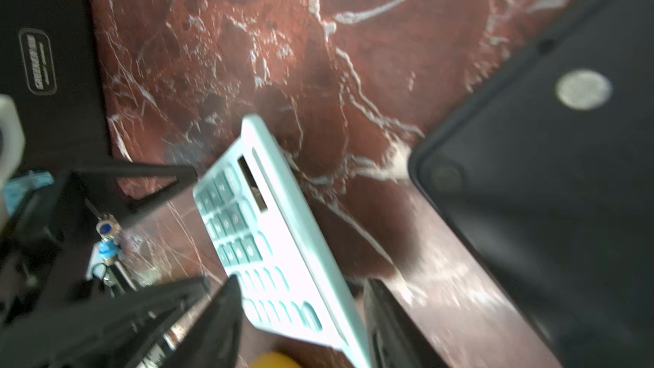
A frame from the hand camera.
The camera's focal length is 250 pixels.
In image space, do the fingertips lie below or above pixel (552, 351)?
above
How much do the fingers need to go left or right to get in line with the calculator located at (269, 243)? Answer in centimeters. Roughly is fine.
left 2
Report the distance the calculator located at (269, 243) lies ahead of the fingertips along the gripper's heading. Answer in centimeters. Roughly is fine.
5
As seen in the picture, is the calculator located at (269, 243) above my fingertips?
yes
